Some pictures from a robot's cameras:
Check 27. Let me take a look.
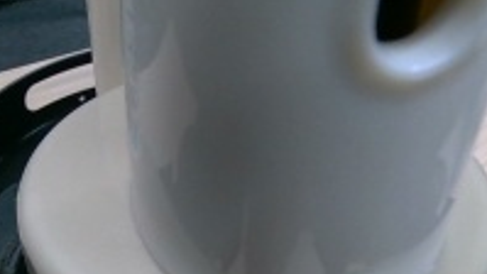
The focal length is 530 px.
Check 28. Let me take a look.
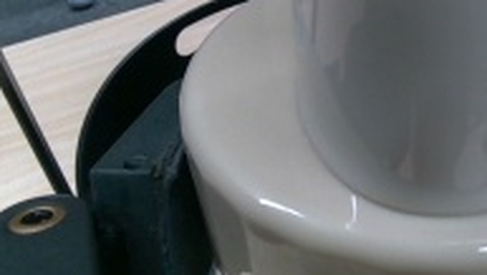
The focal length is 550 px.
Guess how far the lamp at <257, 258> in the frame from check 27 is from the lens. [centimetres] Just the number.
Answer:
5.7
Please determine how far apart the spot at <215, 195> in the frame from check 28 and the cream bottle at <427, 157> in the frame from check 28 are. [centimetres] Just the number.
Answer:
2.8
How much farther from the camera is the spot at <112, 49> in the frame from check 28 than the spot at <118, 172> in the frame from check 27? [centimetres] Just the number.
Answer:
30.7
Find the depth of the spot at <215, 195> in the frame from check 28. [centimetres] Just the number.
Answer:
7.1
